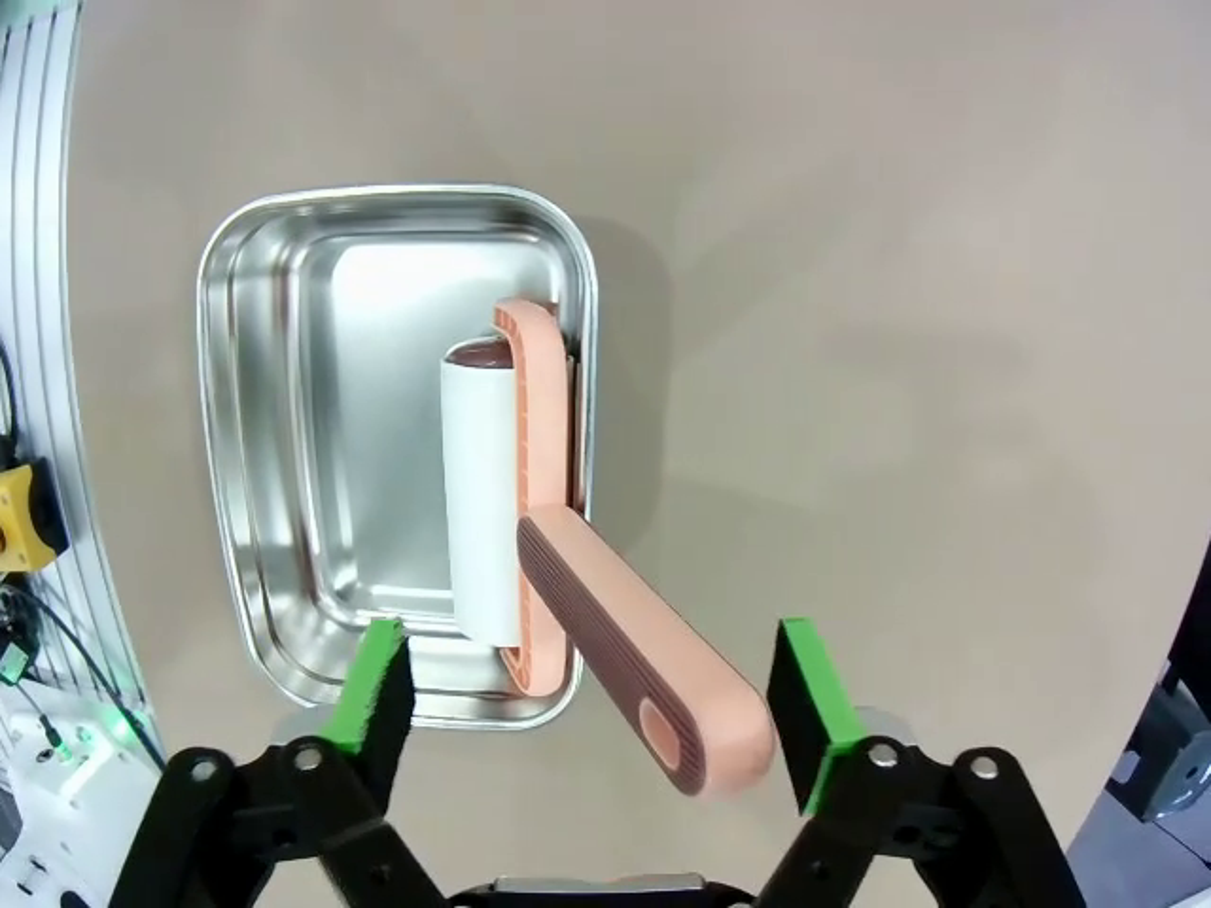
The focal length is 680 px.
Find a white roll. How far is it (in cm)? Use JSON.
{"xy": [477, 392], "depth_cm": 20.6}
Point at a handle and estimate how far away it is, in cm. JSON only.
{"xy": [701, 717], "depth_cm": 12.5}
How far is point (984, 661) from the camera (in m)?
0.30
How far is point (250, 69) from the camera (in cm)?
21.5
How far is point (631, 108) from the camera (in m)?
0.22
